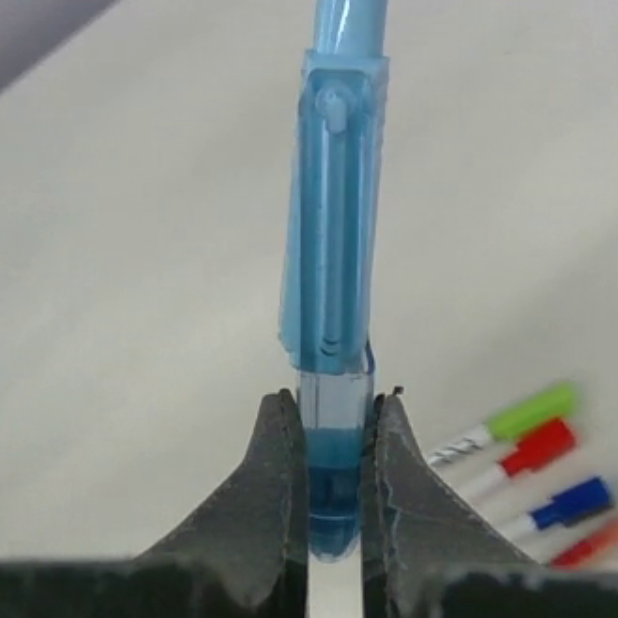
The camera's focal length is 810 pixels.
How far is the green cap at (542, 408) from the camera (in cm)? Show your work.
True span ≈ 4.1 cm
Endpoints: (493, 433), (577, 391)
Span in the image = √((577 − 493)² + (433 − 391)²) = 94 px
Distance from the camera = focal length × true span / span in the image = 810 × 4.1 / 94 = 35.3 cm
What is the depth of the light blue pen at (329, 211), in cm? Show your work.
True span ≈ 1.2 cm
Endpoints: (291, 210), (374, 214)
Span in the image = √((374 − 291)² + (214 − 210)²) = 83 px
Distance from the camera = focal length × true span / span in the image = 810 × 1.2 / 83 = 11.7 cm
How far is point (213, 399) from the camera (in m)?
0.427
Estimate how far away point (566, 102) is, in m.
0.451
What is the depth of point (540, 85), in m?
0.465
